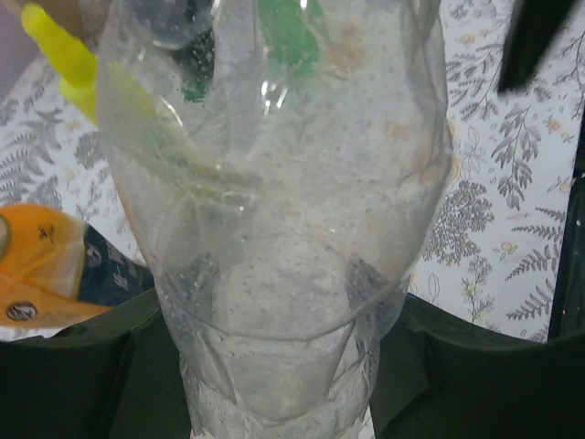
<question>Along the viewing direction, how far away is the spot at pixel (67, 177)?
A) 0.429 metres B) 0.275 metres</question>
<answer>A)</answer>
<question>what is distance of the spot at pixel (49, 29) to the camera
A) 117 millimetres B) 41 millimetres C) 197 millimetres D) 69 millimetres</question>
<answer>C)</answer>
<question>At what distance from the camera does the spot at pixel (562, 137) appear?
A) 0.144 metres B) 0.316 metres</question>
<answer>B)</answer>
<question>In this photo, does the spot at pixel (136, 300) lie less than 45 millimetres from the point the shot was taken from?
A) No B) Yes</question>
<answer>A)</answer>
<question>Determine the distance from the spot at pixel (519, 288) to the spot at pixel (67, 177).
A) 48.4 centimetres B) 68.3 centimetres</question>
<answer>A)</answer>
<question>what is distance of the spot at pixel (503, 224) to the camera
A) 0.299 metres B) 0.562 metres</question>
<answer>A)</answer>
